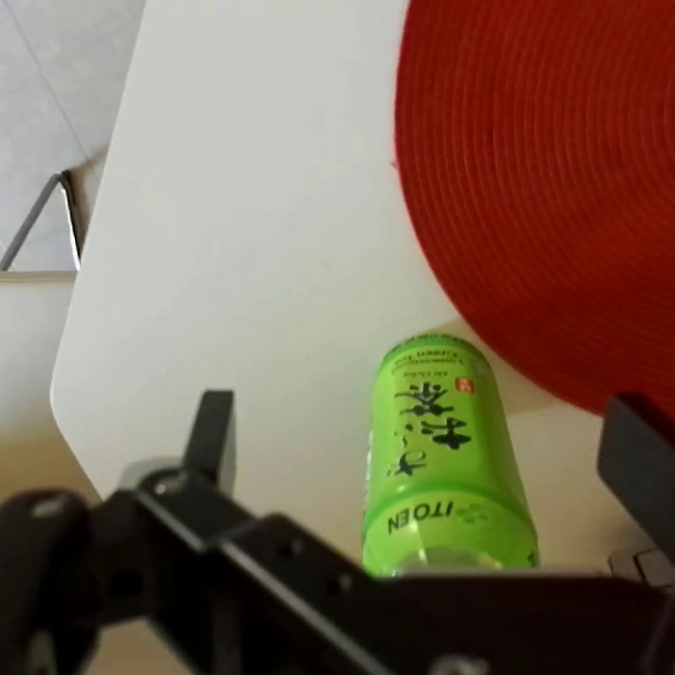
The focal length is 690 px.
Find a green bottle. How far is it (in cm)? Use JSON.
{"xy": [446, 507], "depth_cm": 23.9}
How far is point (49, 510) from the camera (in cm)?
10.5
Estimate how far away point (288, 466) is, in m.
0.437
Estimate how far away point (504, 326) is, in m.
0.365
